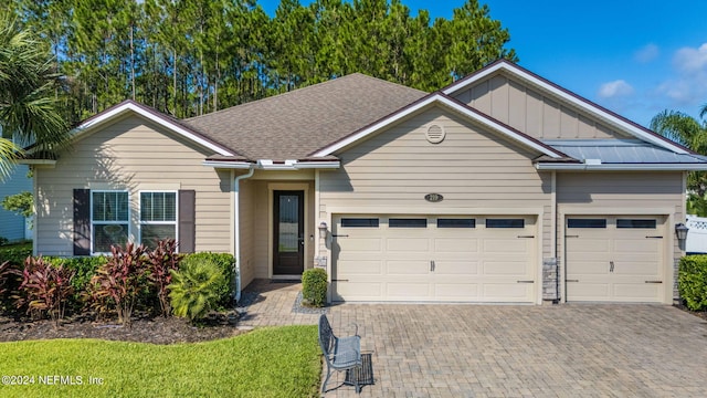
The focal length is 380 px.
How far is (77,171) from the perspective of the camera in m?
8.70

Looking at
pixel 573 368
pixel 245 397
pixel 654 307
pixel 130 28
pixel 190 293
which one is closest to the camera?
pixel 245 397

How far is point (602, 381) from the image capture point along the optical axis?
5.27 m

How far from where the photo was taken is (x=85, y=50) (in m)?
20.5

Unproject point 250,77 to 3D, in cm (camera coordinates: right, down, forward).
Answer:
(-589, -689, 2150)

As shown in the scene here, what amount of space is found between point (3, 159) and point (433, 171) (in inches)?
334

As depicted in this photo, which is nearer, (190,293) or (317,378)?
(317,378)

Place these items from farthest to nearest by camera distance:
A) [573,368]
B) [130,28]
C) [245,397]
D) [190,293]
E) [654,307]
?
1. [130,28]
2. [654,307]
3. [190,293]
4. [573,368]
5. [245,397]

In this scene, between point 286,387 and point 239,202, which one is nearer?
point 286,387

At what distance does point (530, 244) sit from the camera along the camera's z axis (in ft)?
29.7

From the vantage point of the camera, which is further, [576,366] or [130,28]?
[130,28]

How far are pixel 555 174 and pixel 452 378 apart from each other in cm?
575

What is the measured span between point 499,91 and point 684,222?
5315 mm

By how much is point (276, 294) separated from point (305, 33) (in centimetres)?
1712

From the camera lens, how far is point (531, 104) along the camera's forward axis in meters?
10.0

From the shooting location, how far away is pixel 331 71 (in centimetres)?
2091

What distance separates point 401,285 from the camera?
906cm

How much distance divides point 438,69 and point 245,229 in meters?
14.8

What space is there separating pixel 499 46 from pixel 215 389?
21.1 m

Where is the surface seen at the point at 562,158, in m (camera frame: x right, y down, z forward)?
(4.69, -0.90, 8.45)

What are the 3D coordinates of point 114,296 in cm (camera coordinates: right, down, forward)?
(-455, 186, 718)

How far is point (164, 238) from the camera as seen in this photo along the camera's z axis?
8.83 m

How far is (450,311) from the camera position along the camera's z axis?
848cm
